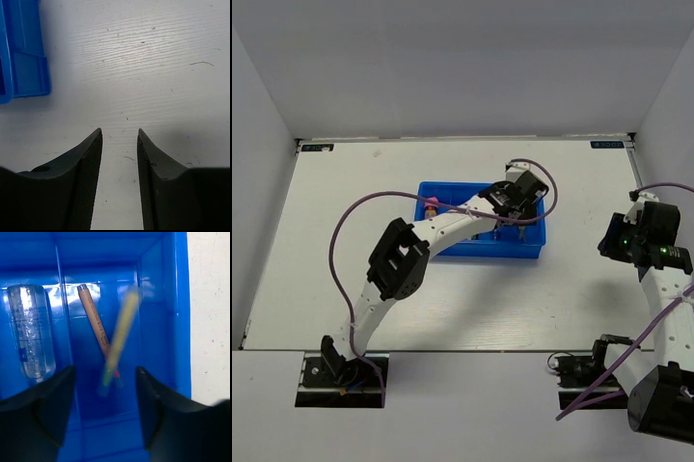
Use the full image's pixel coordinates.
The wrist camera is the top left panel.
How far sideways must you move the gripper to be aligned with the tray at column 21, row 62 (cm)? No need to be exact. My estimate is 11 cm left.
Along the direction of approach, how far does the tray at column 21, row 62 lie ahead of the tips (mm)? The tray at column 21, row 62: 101 mm.
